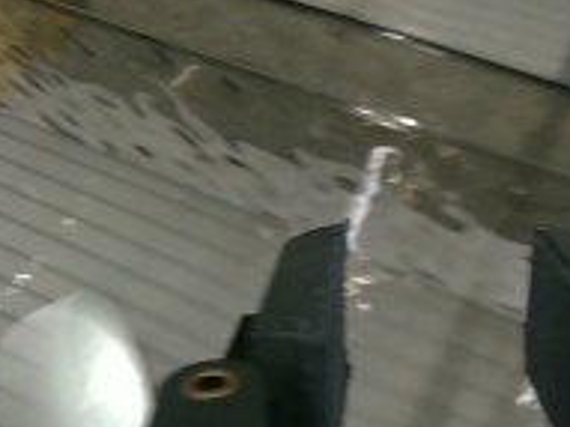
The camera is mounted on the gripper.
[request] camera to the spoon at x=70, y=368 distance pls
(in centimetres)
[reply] 21.5 cm
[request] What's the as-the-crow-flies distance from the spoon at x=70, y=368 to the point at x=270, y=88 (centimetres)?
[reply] 11.2 cm
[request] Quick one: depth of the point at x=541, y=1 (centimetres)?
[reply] 27.7 cm
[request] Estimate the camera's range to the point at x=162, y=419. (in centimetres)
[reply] 6.6 cm
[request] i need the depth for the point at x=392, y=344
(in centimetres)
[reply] 20.3 cm
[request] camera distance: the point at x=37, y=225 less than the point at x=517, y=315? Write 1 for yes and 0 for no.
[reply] 0
